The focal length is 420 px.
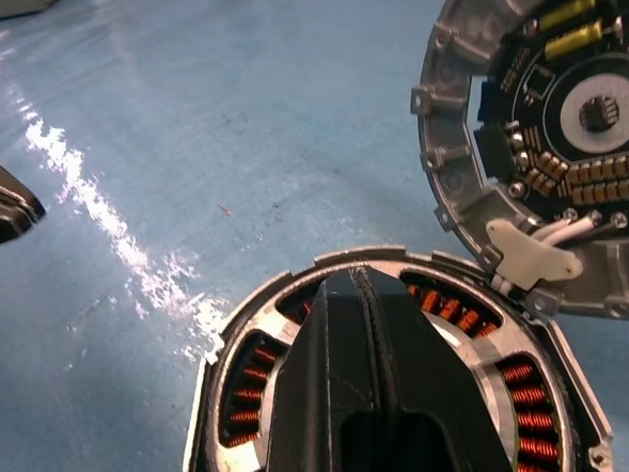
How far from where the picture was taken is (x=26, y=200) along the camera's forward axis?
0.322ft

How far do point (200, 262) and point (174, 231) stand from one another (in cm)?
2.8

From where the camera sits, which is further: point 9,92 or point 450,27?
point 9,92

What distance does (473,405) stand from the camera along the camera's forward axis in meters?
0.063

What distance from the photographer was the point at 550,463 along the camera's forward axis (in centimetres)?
9.6

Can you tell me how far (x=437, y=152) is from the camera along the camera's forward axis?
4.94 inches

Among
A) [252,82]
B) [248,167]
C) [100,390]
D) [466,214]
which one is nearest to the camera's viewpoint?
[466,214]

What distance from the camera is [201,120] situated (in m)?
0.282

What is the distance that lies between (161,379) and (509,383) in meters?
0.117

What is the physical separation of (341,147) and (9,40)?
0.512 metres

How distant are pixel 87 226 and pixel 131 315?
76 mm

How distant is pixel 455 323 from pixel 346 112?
0.569ft

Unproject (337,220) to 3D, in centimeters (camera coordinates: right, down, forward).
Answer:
(1.1, -0.7, 20.2)

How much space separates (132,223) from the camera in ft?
0.719

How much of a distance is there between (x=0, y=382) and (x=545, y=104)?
0.701ft

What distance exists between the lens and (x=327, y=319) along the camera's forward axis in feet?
0.248

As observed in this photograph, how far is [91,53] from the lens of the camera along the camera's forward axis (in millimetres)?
414

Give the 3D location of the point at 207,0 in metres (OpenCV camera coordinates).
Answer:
(-0.118, -0.260, 0.461)

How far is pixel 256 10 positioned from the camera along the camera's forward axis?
0.410 m

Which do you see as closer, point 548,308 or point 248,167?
point 548,308

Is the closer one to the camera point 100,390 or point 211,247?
point 100,390

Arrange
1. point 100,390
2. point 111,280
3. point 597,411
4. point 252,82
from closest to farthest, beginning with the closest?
1. point 597,411
2. point 100,390
3. point 111,280
4. point 252,82

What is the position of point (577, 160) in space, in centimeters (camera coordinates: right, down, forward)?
(6.3, -1.8, 10.2)
